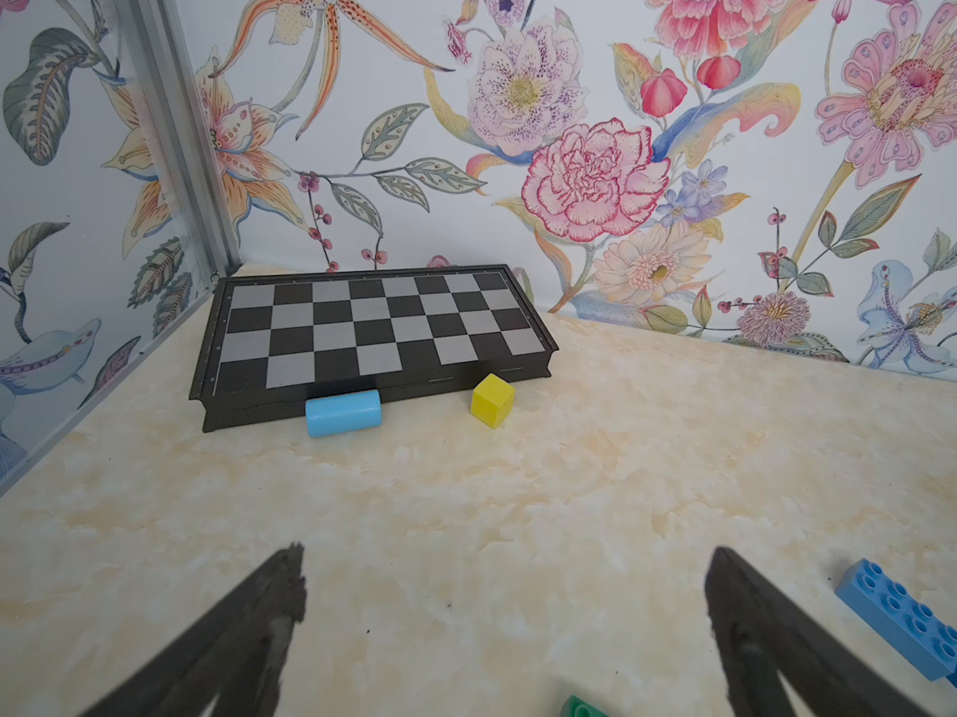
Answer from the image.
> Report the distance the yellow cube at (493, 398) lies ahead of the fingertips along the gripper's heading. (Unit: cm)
About 24cm.
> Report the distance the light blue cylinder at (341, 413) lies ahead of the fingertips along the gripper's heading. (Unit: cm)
About 21cm.
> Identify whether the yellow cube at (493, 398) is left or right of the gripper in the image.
Left, no doubt.
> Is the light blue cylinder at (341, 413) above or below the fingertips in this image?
The light blue cylinder at (341, 413) appears above the fingertips in the image.
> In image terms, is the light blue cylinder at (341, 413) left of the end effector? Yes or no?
Yes
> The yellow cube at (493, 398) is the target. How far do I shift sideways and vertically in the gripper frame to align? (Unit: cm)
To center the yellow cube at (493, 398) on the tool axis, the gripper moves 1cm to the left and 12cm down.
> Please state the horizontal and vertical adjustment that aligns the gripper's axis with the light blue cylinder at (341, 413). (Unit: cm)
The gripper should go 13cm to the left and 11cm down.
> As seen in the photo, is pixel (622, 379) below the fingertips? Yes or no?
No.
